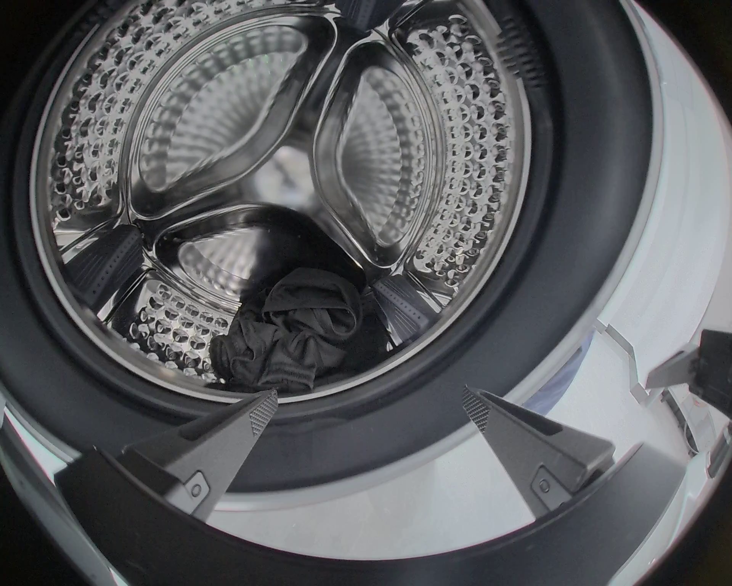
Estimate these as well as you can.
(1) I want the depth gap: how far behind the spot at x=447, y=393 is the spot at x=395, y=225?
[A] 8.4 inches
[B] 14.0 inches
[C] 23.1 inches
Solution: A
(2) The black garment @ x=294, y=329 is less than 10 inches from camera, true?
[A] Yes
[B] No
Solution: A
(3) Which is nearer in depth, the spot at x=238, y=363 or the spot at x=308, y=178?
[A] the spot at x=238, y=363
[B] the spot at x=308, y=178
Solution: A
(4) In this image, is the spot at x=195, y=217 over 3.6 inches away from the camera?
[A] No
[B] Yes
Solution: B
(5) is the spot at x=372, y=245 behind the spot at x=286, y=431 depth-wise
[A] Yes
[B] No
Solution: A
